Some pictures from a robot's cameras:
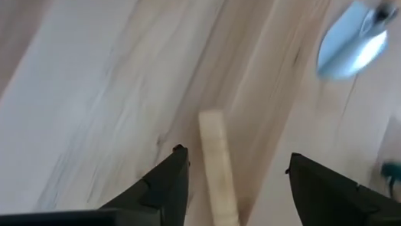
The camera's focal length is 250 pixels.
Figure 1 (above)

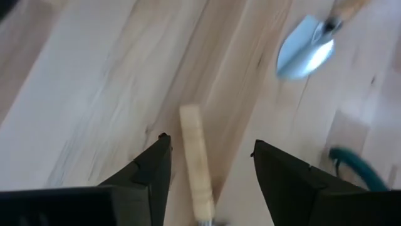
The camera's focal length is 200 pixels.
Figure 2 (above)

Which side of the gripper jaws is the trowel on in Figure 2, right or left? right
